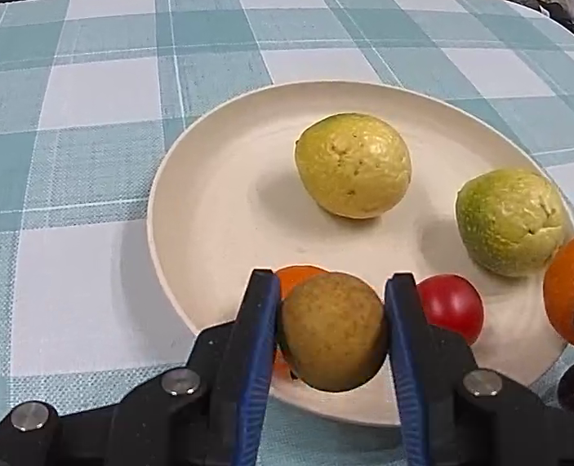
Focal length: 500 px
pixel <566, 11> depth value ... 75in
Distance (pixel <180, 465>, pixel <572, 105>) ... 19in
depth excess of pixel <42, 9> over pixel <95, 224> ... 6in
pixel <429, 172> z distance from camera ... 12in
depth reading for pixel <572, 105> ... 16in
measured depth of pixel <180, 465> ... 3in
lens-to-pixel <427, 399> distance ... 3in
